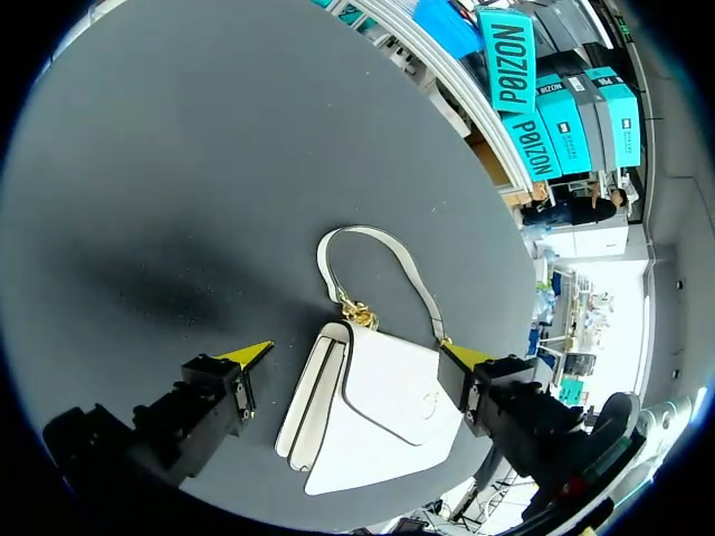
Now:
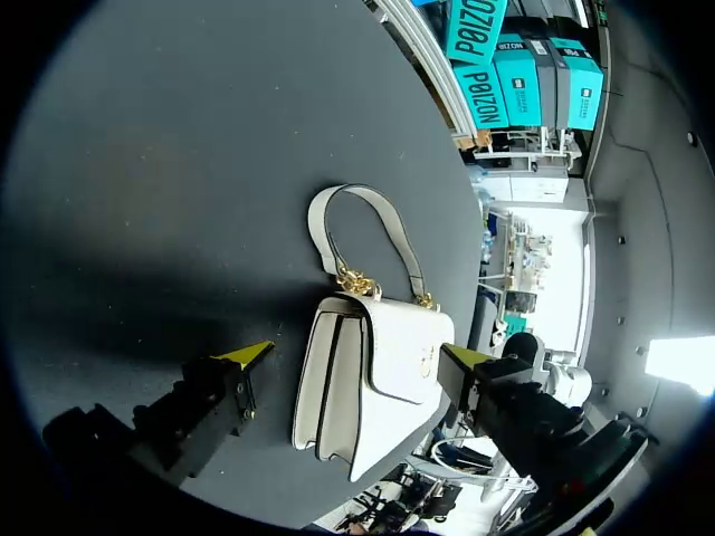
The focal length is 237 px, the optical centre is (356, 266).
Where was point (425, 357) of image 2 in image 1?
[427, 396]
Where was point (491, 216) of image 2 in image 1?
[555, 274]
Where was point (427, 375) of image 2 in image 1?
[429, 417]
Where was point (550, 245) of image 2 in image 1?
[612, 301]
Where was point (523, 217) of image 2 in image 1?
[586, 273]
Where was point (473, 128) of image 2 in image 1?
[528, 182]
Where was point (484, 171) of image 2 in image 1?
[547, 227]
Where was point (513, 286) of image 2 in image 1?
[573, 348]
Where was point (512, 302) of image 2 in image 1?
[571, 365]
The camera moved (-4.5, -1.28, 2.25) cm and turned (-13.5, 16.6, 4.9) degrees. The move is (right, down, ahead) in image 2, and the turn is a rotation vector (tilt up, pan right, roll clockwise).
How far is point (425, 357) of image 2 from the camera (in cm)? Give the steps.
In image 1: (427, 396)
Lens distortion: too large to triangulate
Depth by eye ~ 19.8 cm
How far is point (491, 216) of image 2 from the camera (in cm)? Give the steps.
In image 1: (555, 274)
Lens distortion: too large to triangulate
Depth by eye ~ 458.7 cm
